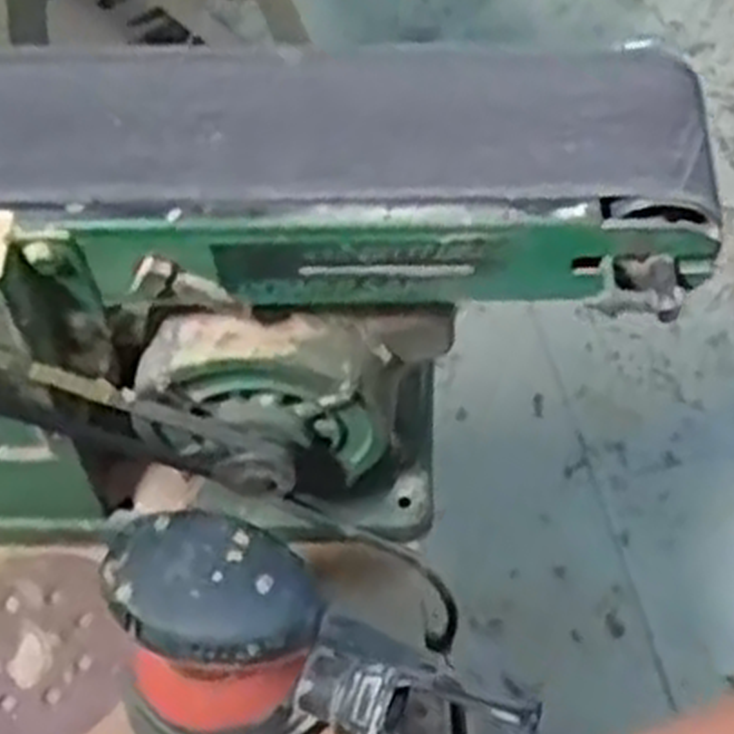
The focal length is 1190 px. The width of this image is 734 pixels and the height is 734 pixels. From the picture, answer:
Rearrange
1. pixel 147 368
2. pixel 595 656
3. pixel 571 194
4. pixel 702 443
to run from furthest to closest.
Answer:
1. pixel 702 443
2. pixel 595 656
3. pixel 147 368
4. pixel 571 194

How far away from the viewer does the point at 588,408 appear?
1585 mm

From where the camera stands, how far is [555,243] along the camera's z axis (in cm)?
54.7

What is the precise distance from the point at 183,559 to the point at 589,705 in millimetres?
911

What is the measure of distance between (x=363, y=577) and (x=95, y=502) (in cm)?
16.3

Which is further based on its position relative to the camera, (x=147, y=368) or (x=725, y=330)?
(x=725, y=330)

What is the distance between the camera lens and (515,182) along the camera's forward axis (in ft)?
1.78

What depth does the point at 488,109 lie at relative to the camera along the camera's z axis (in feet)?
1.86

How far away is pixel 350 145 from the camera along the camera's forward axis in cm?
55.5

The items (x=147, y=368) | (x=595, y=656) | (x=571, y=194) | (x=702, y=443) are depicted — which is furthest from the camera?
(x=702, y=443)

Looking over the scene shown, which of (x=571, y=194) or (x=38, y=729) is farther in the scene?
(x=38, y=729)

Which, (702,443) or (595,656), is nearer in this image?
(595,656)

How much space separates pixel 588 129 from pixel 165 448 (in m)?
0.28

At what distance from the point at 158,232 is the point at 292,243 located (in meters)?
0.06

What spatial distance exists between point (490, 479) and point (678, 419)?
294 mm

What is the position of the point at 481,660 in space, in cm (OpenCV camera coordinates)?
(13.4, 34.2, 139.1)

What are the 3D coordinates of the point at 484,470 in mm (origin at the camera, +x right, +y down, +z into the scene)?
(150, 131, 1508)

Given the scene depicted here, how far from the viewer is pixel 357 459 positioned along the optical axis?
2.224 feet

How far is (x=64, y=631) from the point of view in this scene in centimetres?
72.1

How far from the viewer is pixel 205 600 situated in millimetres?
578

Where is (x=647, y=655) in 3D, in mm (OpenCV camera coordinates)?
(336, 346, 1407)

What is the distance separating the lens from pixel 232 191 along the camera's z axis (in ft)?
1.80
